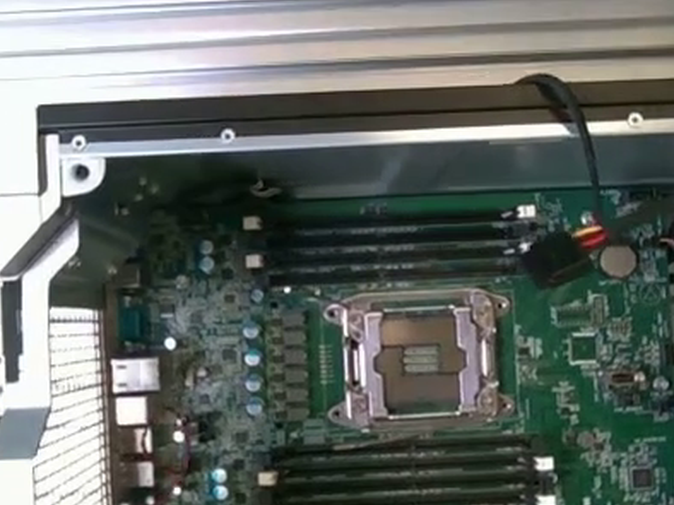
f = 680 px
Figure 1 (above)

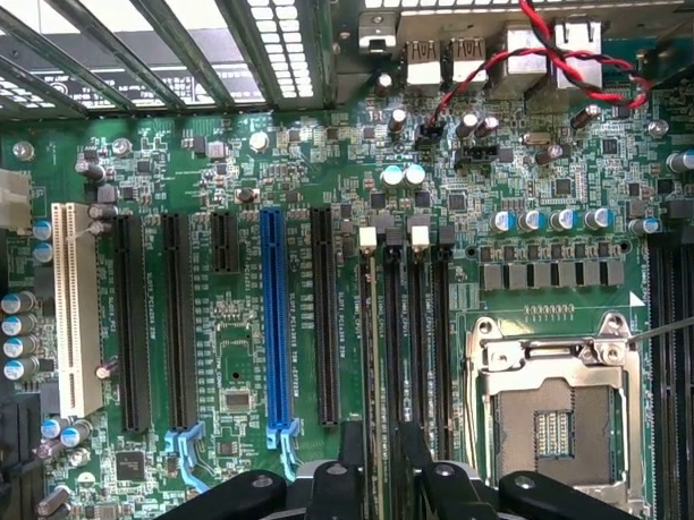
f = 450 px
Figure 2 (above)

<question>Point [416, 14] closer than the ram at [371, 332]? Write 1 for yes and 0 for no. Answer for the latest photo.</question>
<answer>1</answer>
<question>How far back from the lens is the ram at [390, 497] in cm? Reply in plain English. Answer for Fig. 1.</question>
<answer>Roughly 36.3 cm from the viewpoint.</answer>
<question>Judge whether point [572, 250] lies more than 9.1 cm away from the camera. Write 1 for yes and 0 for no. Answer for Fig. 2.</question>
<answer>1</answer>
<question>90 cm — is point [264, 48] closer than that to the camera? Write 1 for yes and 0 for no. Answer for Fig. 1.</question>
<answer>1</answer>
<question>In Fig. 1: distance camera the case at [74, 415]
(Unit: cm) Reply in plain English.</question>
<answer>Close to 29.3 cm.</answer>
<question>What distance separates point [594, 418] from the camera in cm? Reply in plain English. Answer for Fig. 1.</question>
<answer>36.9 cm, roughly.</answer>
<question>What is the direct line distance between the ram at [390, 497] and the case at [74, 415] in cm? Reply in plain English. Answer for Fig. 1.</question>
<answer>~17.4 cm</answer>
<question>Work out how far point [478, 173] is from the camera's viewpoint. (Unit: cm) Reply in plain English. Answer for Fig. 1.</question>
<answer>About 33.5 cm.</answer>
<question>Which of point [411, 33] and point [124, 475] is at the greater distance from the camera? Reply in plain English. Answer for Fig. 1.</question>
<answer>That's point [411, 33].</answer>
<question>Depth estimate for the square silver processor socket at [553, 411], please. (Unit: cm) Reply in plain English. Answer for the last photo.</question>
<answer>It's roughly 18.8 cm from the lens.</answer>
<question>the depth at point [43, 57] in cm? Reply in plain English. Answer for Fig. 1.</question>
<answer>About 40.9 cm from the camera.</answer>
